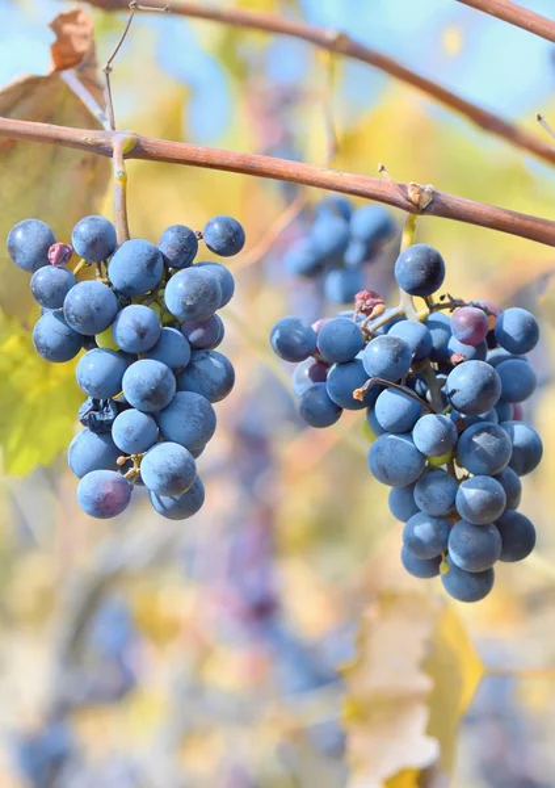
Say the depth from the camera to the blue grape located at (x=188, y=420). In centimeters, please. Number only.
35.5
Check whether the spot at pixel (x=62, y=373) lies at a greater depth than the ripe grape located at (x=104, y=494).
Yes
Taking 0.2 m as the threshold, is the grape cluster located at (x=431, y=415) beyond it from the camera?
Yes
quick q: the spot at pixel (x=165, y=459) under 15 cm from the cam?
No
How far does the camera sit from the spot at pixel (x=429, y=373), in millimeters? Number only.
389
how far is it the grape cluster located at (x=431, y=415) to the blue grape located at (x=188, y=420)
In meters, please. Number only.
0.068
